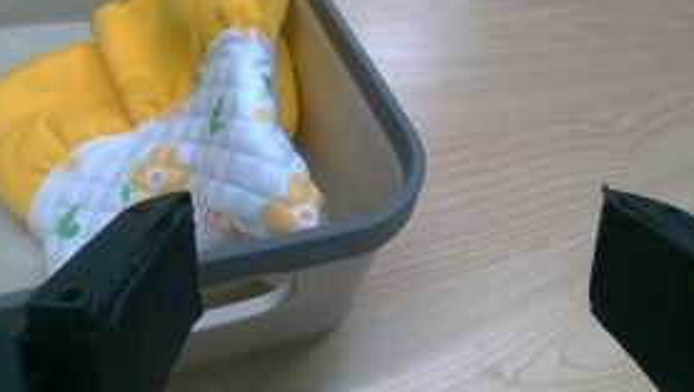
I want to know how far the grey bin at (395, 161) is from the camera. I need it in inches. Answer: about 8 inches
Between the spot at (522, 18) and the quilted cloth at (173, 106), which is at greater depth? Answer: the spot at (522, 18)
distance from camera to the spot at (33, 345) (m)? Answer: about 0.06 meters
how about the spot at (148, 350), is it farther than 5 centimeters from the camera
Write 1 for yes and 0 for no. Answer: 1
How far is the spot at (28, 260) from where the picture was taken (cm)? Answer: about 23 centimeters
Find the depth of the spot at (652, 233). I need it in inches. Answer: about 3 inches
